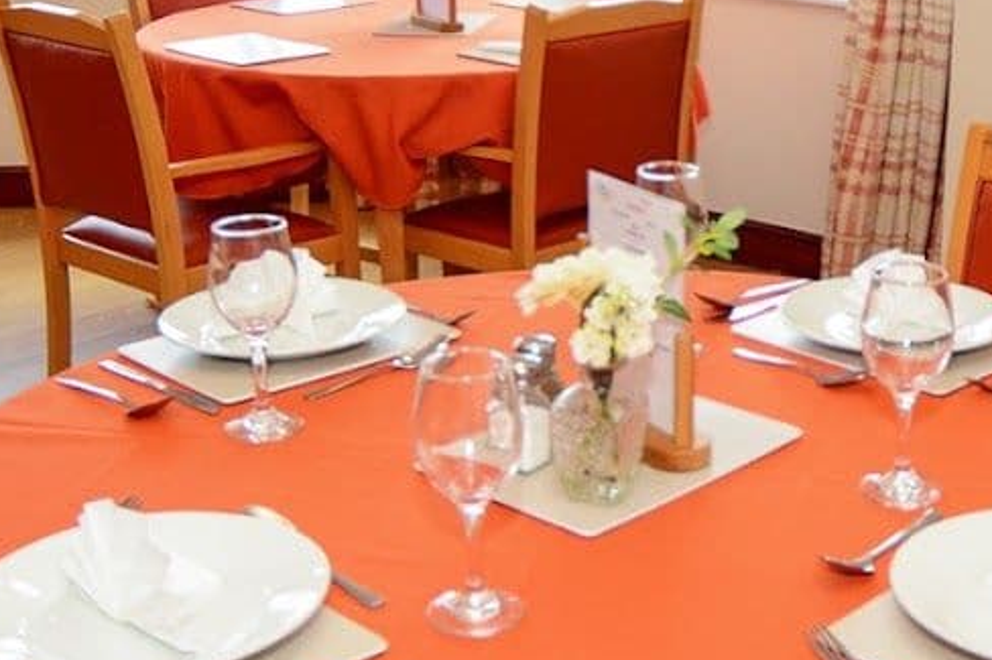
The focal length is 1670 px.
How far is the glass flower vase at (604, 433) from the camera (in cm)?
142.6
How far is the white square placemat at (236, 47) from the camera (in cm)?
353.3
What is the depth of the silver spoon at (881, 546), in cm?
133.7
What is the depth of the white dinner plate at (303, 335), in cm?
176.3
